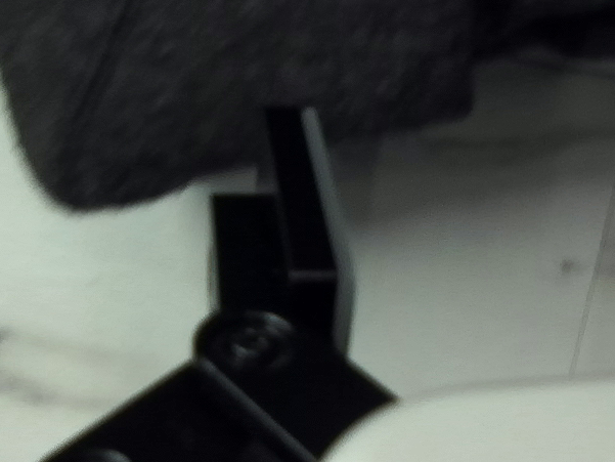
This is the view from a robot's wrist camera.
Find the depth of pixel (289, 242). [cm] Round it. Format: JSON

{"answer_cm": 12}

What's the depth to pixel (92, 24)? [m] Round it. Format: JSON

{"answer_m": 0.20}

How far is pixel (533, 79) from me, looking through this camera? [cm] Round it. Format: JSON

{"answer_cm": 26}

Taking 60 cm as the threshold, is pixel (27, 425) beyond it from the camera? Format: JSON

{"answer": false}

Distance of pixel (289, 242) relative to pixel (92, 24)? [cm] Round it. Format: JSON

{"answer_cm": 10}

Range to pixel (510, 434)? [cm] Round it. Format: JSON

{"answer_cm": 8}

